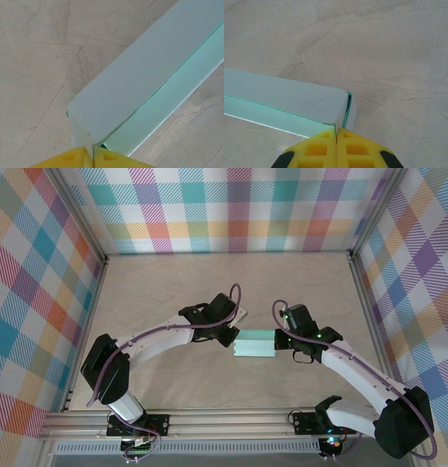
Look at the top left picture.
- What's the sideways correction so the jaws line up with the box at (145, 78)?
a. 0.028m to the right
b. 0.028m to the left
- a
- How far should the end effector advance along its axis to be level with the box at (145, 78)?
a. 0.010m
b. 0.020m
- b
